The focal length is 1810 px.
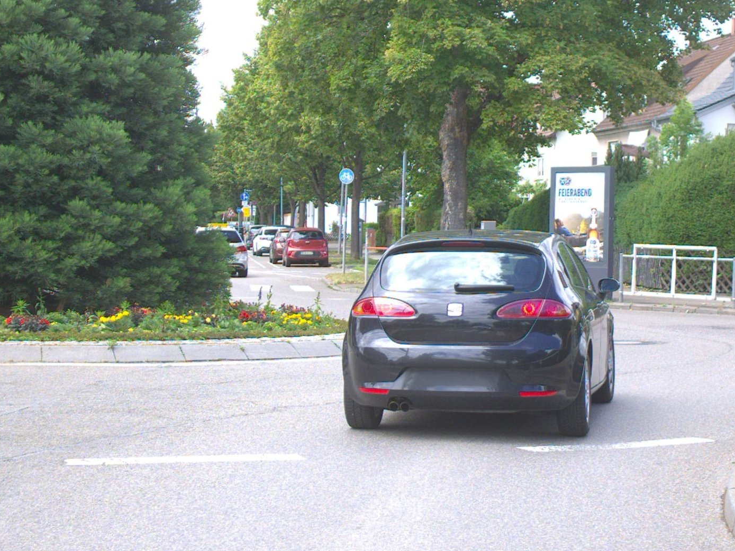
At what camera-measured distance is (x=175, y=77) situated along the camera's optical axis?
76.6 feet

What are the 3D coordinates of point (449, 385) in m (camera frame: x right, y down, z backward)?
(0.54, 0.73, -12.02)

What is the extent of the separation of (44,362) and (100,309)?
3605mm

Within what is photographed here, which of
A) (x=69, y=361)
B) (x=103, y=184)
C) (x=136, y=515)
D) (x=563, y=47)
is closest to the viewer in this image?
(x=136, y=515)

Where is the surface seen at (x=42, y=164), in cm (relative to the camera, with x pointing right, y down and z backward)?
(-393, -133, -2193)

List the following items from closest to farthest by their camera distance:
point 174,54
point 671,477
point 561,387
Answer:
point 671,477 < point 561,387 < point 174,54

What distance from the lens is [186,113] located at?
24.5 meters

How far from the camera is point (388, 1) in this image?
45744 millimetres

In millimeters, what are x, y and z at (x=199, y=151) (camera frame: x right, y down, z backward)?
(-2179, -1601, -23494)

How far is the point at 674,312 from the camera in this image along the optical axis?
107 feet

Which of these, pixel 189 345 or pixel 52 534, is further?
pixel 189 345

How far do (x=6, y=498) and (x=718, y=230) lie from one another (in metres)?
28.3

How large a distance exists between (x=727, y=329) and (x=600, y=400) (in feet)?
52.3

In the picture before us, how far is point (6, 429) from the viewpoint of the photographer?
1285cm

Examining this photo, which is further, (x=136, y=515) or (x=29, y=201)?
(x=29, y=201)

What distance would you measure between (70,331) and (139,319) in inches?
35.4

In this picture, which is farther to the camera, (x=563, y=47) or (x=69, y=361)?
(x=563, y=47)

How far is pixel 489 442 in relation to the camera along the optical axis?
1244 cm

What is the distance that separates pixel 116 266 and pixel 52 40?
2.90 m

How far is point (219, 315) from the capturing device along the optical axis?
2240cm

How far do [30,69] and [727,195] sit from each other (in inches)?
723

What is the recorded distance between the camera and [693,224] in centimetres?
3697

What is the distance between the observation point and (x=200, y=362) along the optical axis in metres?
19.6
